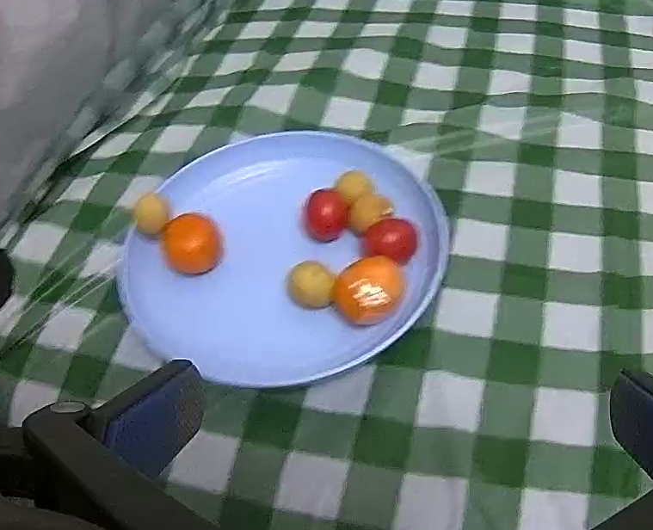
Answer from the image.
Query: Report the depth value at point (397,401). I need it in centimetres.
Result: 34
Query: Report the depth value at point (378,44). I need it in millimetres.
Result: 536
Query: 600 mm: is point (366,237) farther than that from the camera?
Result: Nope
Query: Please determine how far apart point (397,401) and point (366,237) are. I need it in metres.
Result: 0.10
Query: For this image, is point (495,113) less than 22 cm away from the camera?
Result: Nope
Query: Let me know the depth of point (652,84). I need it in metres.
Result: 0.46
